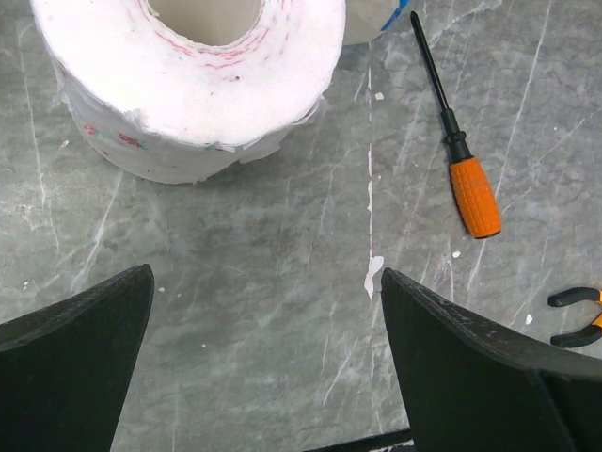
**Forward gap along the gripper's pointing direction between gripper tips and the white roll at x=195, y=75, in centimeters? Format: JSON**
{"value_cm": 4.6}

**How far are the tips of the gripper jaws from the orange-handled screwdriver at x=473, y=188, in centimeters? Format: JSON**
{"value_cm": 23.2}

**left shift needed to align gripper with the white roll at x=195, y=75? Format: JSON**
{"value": true}

